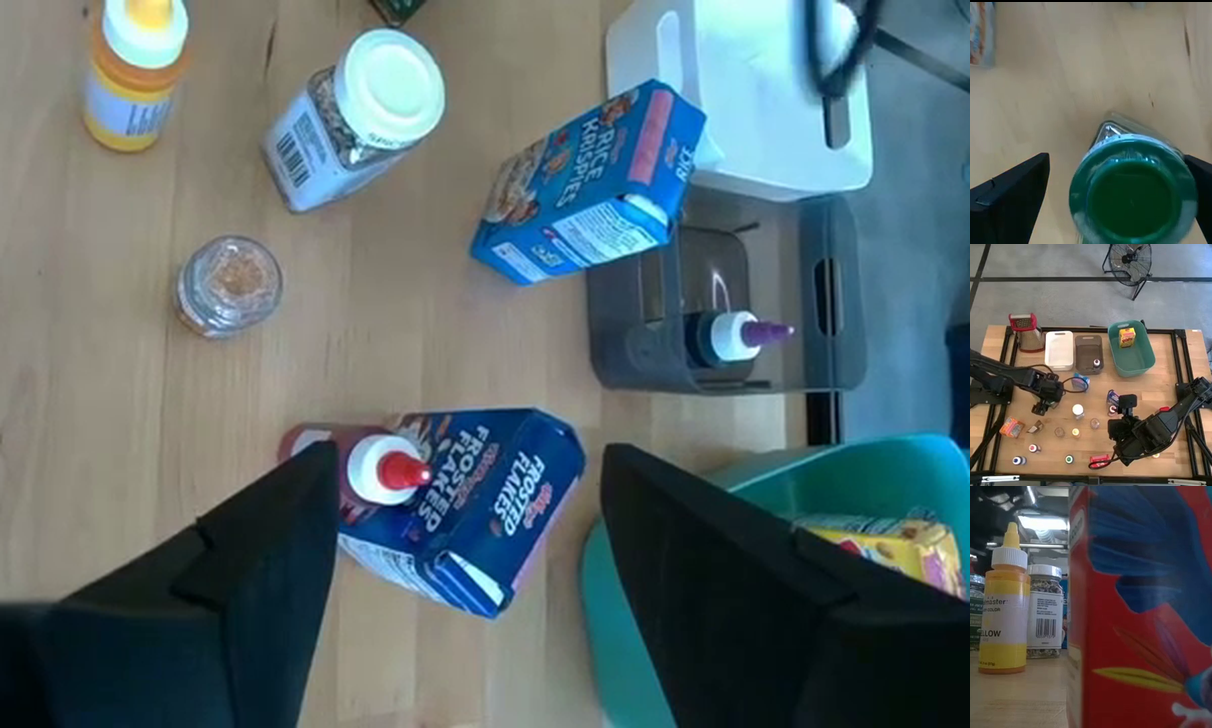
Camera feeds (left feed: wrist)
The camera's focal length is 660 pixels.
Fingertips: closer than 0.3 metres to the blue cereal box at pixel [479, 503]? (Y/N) Y
